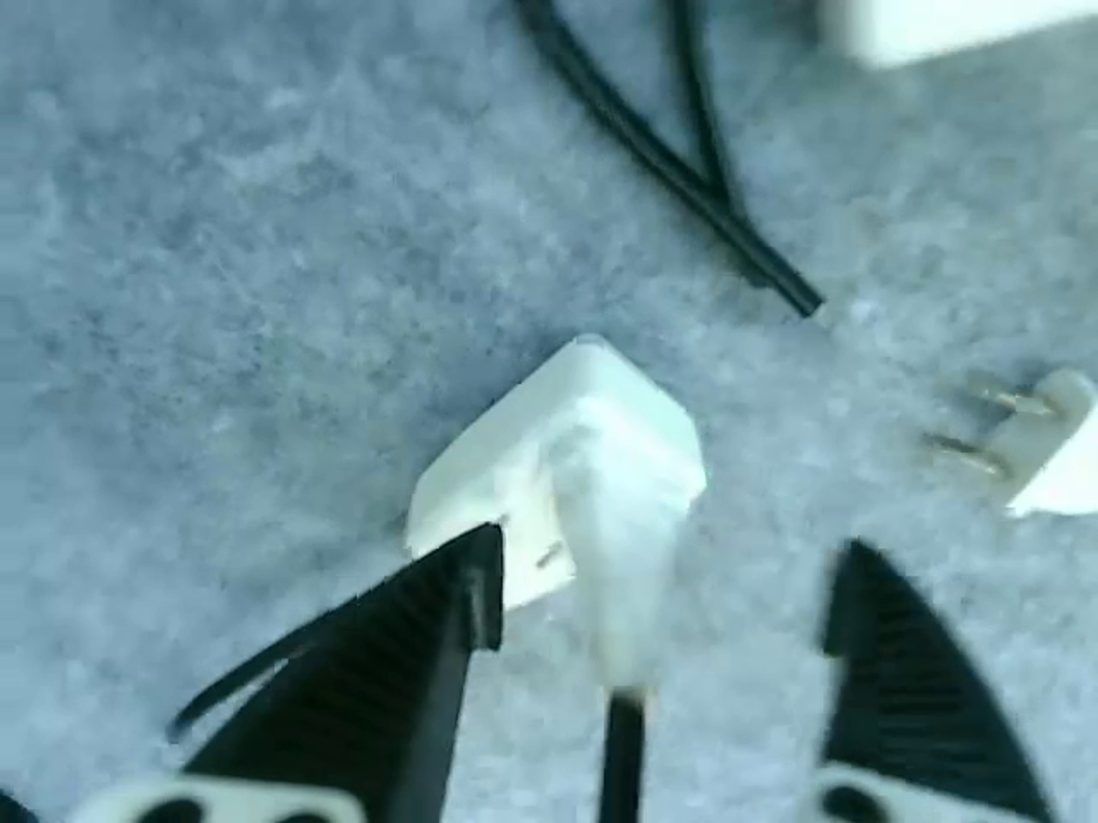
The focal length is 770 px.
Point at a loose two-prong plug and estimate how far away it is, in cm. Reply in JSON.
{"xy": [1030, 436], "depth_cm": 12.3}
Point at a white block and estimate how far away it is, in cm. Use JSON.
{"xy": [515, 463], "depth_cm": 12.1}
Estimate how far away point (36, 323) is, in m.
0.135
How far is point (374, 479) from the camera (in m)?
0.149
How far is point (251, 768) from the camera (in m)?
0.079
